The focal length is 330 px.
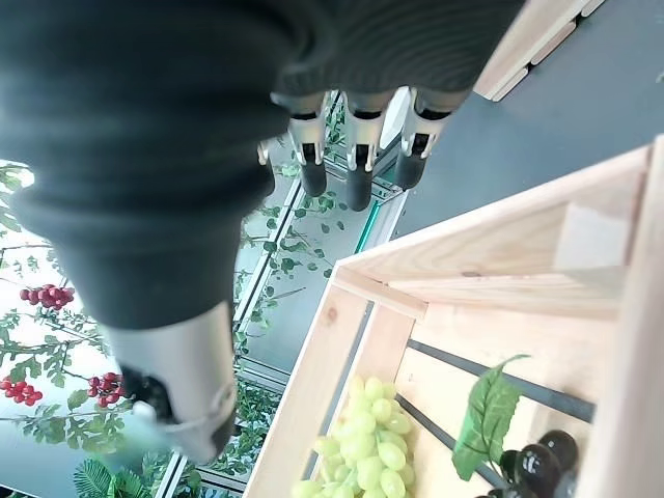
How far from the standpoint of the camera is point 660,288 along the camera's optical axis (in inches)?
2.51

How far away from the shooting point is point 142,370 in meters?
0.064

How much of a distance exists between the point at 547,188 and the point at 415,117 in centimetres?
5.4

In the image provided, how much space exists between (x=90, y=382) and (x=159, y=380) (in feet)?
3.880

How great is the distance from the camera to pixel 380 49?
67 mm

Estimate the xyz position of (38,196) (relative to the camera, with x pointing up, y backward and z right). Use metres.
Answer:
(0.010, -0.050, -0.042)

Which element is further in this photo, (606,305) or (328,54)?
(606,305)

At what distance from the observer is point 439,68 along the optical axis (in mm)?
76

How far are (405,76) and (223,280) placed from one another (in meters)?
0.063

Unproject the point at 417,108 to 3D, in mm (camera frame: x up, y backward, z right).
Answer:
(57, -119, 37)

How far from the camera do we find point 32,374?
0.913m

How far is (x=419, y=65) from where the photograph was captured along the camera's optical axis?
0.074m

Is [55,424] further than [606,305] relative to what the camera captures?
Yes

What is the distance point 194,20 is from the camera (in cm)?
4.3

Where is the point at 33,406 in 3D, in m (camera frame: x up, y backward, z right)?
(-0.396, -0.913, -0.791)

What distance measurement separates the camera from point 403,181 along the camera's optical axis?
170 mm

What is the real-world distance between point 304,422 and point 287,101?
35.7 cm

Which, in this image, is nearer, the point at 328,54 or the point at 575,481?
the point at 328,54

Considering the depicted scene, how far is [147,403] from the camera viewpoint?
0.066 m

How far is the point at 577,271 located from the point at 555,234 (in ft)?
0.114

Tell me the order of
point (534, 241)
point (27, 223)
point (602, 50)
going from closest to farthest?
point (27, 223) → point (534, 241) → point (602, 50)

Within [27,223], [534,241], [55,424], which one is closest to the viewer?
[27,223]

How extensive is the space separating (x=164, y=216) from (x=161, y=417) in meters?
0.043
